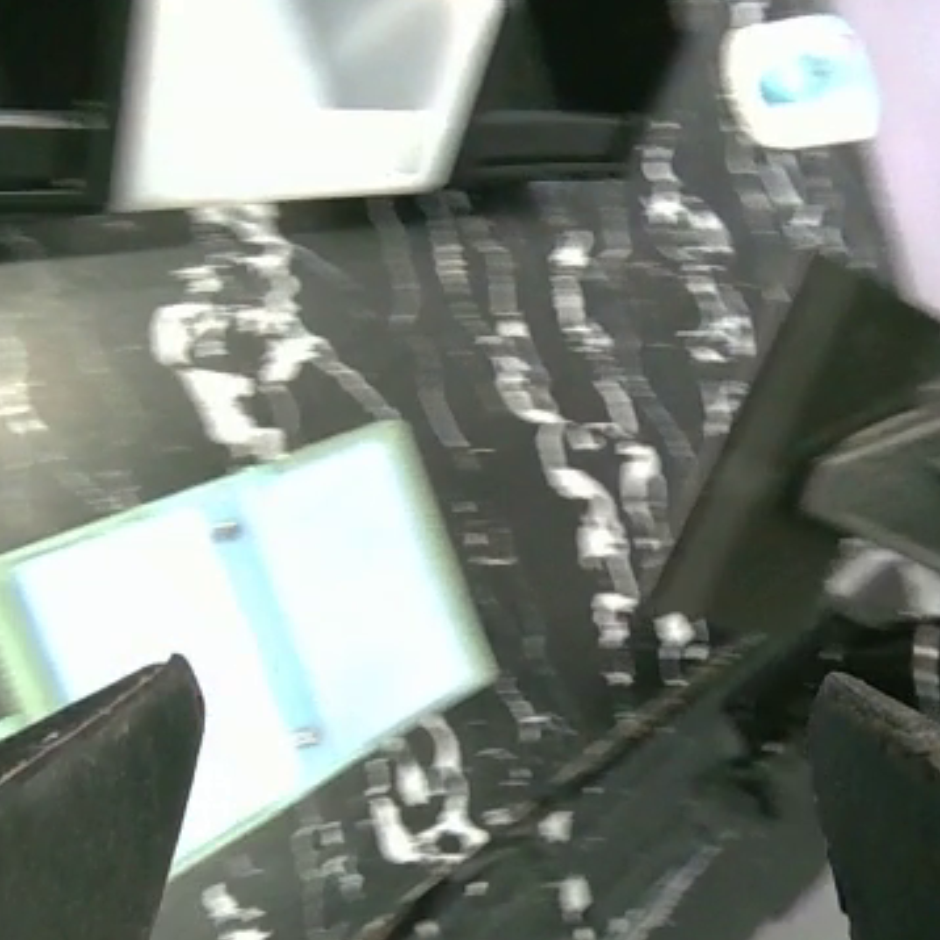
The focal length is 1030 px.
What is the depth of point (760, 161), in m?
0.58
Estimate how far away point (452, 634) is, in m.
0.38
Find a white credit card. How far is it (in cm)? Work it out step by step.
Pixel: (802, 87)
Opposite edges: (789, 20), (811, 147)
Size in the image = sqrt((811 - 789)^2 + (147 - 20)^2) = 129 px
Physical size: about 7.7 cm
Distance = focal length * physical size / size in the image = 1030 * 7.7 / 129 = 61.5 cm
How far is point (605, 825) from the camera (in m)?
0.43
